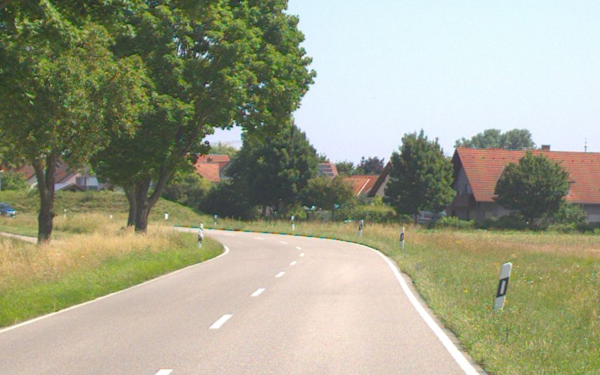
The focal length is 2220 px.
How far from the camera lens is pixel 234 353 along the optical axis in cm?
2425

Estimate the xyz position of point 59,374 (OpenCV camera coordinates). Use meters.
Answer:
(-2.27, 1.76, 21.04)

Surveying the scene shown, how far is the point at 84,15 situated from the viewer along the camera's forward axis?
4095cm

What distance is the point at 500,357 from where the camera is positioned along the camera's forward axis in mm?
22756

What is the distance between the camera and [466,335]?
27395 millimetres

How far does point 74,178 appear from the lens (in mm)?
67652

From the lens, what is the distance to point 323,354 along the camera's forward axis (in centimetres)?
2421

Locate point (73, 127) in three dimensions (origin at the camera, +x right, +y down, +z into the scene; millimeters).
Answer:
(-6424, -1681, 63454)

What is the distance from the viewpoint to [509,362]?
2164 cm

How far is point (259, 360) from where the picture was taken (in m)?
23.0

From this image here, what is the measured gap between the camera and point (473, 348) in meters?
25.3
